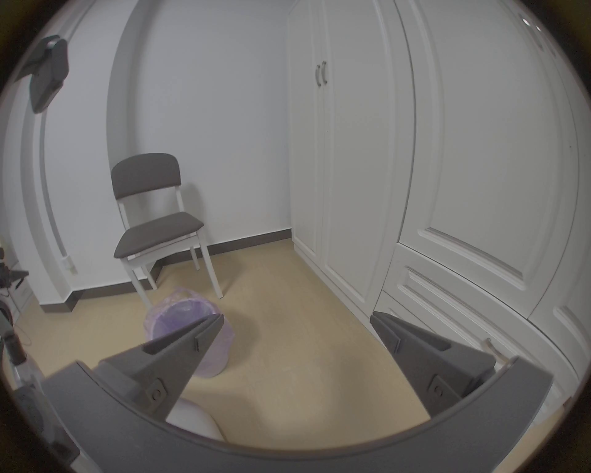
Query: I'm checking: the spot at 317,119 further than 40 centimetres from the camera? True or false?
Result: true
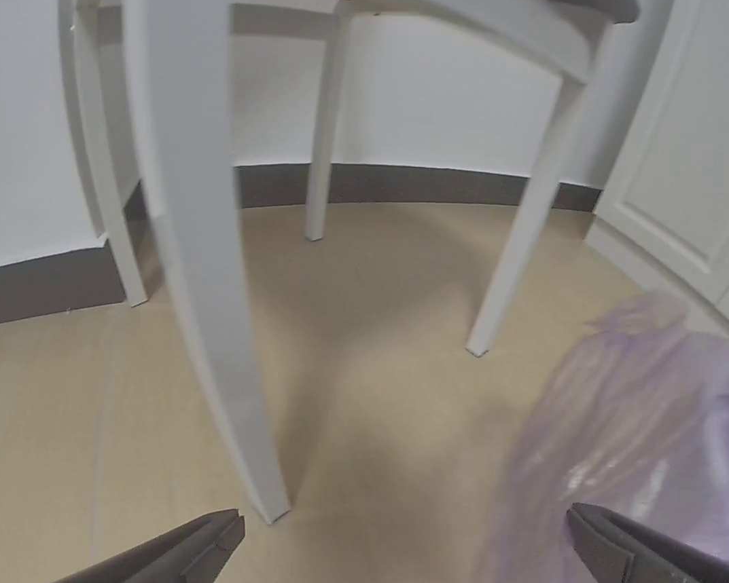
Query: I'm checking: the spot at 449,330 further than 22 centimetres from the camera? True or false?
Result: true
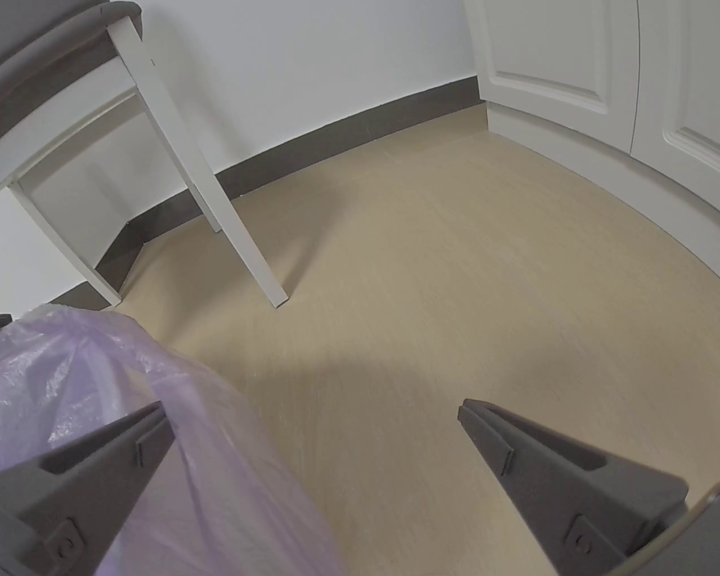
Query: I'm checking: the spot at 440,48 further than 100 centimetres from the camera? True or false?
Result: false
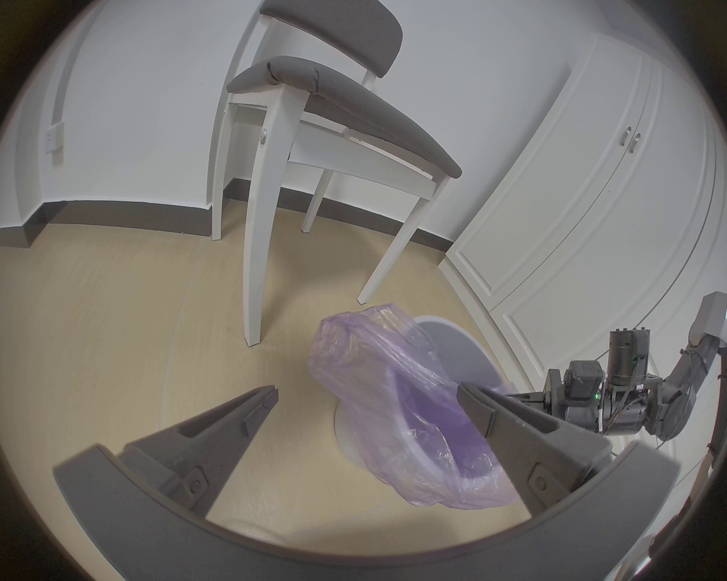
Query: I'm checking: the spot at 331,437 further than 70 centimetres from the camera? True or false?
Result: false
